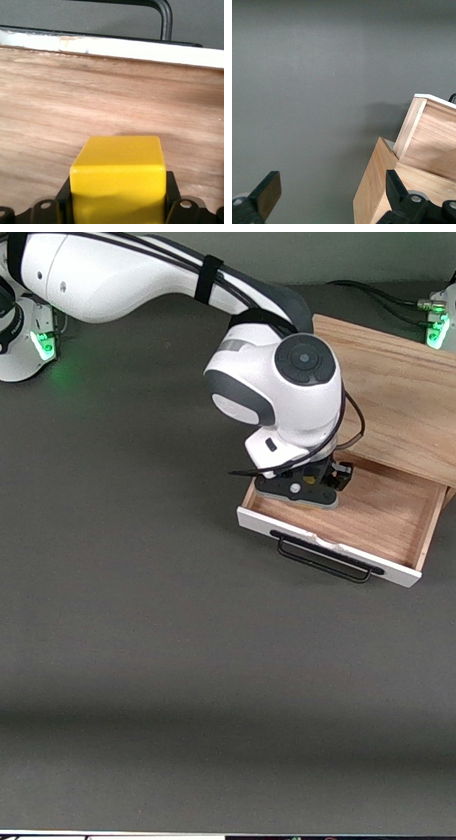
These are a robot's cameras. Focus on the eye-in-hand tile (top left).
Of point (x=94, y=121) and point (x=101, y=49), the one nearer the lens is point (x=101, y=49).
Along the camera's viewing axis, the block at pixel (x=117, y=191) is 12.5 centimeters out.
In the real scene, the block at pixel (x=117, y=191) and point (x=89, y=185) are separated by 1.5 centimeters, point to point.
